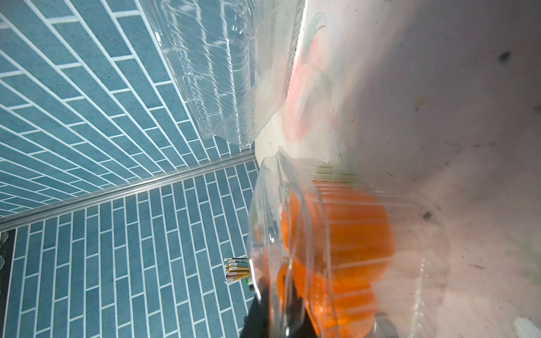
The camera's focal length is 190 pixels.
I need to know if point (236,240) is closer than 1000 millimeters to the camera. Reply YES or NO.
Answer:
YES
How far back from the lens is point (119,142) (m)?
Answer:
0.495 meters
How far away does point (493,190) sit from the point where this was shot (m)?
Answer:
0.080 meters
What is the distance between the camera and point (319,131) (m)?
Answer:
0.210 meters
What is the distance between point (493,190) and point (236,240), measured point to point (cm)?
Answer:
67.3 centimeters
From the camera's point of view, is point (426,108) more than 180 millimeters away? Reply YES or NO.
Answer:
NO
